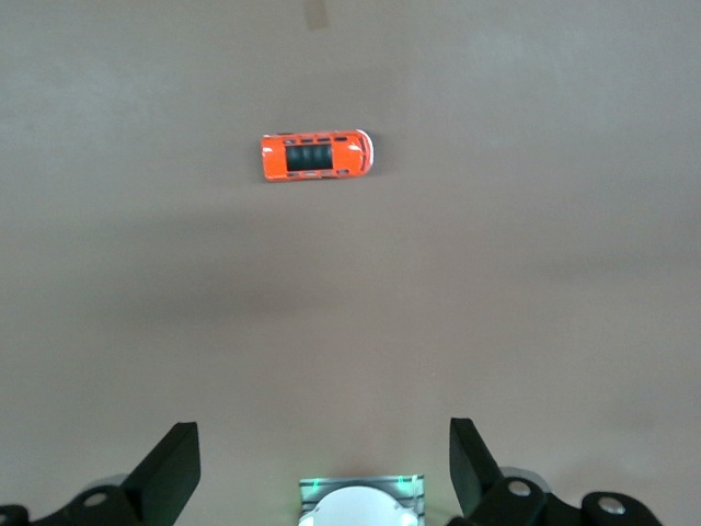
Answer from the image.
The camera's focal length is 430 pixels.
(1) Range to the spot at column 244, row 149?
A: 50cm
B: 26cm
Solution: A
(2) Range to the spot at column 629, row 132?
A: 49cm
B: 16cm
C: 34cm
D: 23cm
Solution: A
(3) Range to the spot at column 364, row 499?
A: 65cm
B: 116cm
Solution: A
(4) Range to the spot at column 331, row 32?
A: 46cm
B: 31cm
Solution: A
